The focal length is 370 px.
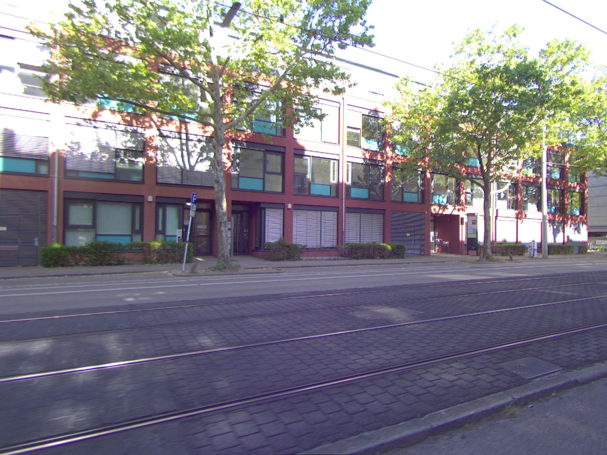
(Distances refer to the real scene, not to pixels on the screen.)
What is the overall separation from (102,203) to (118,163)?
6.53ft

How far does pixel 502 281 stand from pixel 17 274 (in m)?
15.2

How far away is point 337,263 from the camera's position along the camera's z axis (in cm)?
1829

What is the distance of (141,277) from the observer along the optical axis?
12.4 metres

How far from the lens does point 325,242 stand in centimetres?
2342

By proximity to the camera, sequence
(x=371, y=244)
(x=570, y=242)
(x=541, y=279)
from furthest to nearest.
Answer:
1. (x=570, y=242)
2. (x=371, y=244)
3. (x=541, y=279)

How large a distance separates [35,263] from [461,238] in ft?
88.5

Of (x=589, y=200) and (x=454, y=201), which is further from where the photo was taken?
(x=589, y=200)

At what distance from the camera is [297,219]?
2255 cm

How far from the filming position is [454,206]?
1129 inches

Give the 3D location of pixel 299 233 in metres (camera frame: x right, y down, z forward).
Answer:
(-0.19, 0.33, 22.60)

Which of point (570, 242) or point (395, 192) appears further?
point (570, 242)

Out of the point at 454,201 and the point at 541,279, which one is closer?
the point at 541,279

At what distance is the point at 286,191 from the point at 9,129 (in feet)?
42.3

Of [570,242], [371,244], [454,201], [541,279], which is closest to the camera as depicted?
[541,279]

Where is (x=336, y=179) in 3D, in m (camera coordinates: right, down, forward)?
(2.13, -2.95, 23.82)

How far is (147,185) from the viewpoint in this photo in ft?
61.1

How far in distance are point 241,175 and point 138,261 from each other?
7.10m

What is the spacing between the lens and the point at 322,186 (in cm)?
2344

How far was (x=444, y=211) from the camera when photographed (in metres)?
29.7

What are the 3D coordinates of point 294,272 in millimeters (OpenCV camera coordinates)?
(-309, 1635, 14122)

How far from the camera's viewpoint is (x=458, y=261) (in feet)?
67.3

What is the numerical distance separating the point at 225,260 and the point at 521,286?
1064 centimetres
